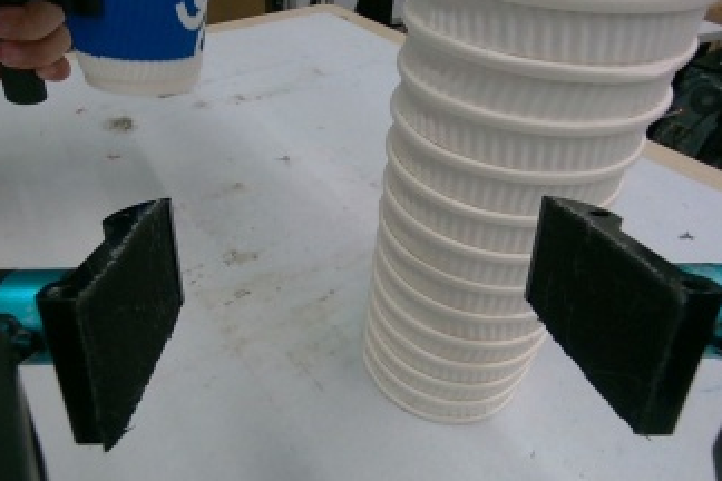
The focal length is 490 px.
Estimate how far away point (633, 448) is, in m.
0.211
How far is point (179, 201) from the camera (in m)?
0.341
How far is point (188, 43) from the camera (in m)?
0.229
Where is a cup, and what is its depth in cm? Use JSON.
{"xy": [141, 41], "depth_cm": 21.8}
